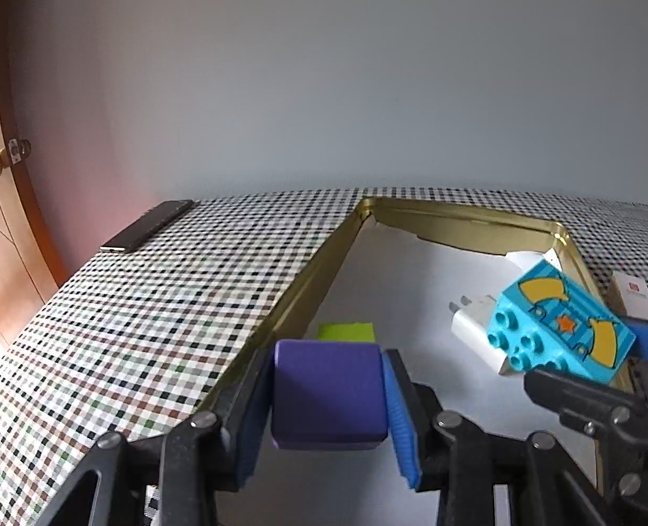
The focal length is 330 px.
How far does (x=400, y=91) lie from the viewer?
41.0 centimetres

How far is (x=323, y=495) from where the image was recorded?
4.67 inches

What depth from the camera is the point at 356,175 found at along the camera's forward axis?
487mm

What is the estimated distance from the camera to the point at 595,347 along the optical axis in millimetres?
90

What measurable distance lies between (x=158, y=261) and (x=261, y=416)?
0.30 metres

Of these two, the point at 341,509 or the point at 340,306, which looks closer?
the point at 341,509

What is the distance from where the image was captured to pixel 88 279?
31.9 centimetres

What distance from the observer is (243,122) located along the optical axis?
0.46 metres

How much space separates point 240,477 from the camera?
0.06 meters

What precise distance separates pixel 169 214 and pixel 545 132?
600mm

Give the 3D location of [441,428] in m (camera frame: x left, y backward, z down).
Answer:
(-0.030, -0.071, 0.042)

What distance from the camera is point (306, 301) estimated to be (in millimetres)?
206

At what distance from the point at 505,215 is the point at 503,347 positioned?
170mm

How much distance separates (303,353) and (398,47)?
1.458ft

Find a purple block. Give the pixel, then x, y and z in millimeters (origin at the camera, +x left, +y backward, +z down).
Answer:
(328, 400), at (-1, -98, 44)

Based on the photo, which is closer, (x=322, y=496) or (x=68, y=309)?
(x=322, y=496)

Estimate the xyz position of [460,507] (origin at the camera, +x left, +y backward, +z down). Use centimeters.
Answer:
(-2.6, -4.5, 4.7)

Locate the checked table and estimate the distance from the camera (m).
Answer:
(135,339), 0.227 m
